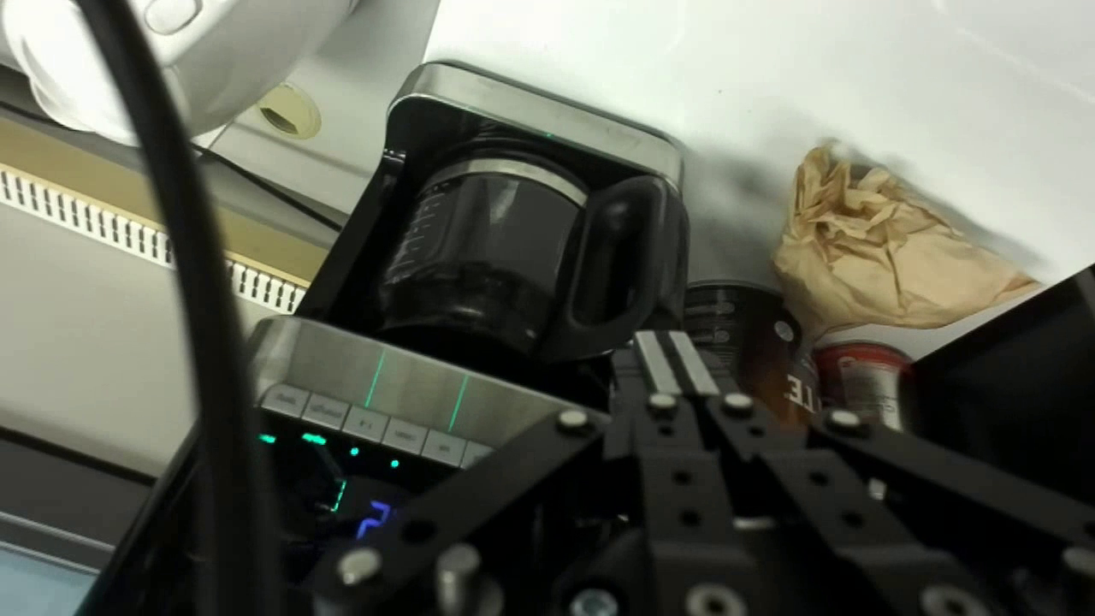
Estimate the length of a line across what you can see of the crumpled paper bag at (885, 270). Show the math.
Real span: about 9.6 cm
Edge pixels: (844, 328), (931, 209)
Span in the image = sqrt((931 - 844)^2 + (328 - 209)^2) = 147 px
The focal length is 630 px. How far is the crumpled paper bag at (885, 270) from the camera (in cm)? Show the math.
Distance from the camera = focal length * real span / span in the image = 630 * 9.6 / 147 = 41.1 cm
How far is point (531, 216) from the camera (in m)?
0.38
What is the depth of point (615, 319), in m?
0.33
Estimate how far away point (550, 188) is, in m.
0.40
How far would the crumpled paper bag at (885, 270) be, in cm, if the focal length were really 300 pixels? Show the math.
Distance from the camera = focal length * real span / span in the image = 300 * 9.6 / 147 = 19.6 cm
